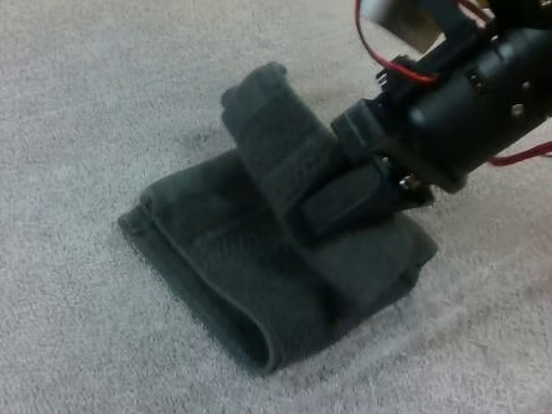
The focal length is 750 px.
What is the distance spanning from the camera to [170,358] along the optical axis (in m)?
0.392

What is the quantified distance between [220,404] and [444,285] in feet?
0.547

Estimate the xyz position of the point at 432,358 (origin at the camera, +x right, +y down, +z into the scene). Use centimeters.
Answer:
(9.1, 8.8, 43.5)

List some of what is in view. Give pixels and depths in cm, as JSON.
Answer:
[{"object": "flat towel", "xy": [228, 262], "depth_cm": 42.4}]

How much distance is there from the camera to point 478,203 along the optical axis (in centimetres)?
51.8

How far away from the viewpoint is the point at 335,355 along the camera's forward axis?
1.374ft

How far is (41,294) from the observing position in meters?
0.394

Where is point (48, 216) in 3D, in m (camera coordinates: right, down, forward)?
(-0.124, 0.005, 0.422)

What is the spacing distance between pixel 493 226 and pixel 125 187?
0.245 meters

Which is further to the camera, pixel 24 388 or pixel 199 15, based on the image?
pixel 199 15

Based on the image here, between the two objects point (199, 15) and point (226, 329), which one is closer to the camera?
point (226, 329)

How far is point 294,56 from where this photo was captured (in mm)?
553

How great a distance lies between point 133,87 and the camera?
0.492m

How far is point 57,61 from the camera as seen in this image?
1.600ft

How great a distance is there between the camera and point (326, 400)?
401 millimetres

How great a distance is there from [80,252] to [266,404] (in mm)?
130

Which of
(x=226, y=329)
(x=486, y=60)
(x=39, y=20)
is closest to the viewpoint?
(x=486, y=60)

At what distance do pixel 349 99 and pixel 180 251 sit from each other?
0.191 meters
